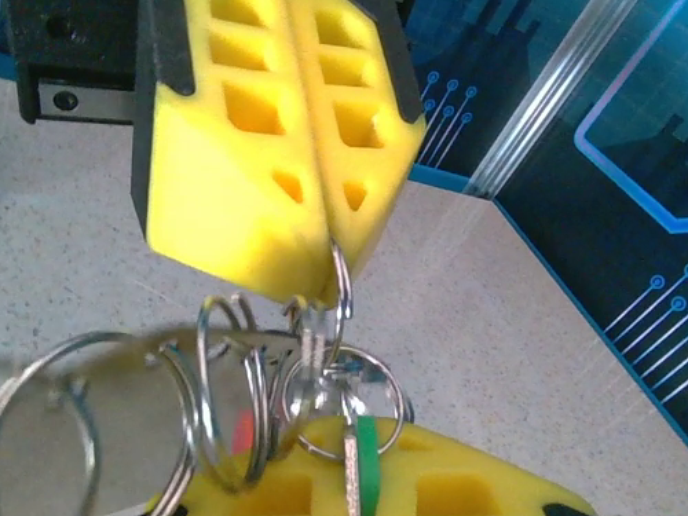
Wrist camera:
Going straight from the spot at pixel (362, 160) to the green key at pixel (368, 475) covers 52 millimeters.
Comparing the spot at pixel (450, 314) and the green key at pixel (368, 475), the more distant object is the spot at pixel (450, 314).
Of the two, the spot at pixel (313, 114) and the spot at pixel (562, 124), the one nearest the camera is the spot at pixel (313, 114).
In camera coordinates, the spot at pixel (490, 33) has a depth of 740 millimeters.
Between the spot at pixel (615, 35) and the spot at pixel (362, 160), the lens is nearest to the spot at pixel (362, 160).
The distance from the camera to the spot at pixel (91, 15) is 120 millimeters.
In the real scene, the spot at pixel (615, 35) and the spot at pixel (91, 15) are separated by 826 millimeters, point to point.
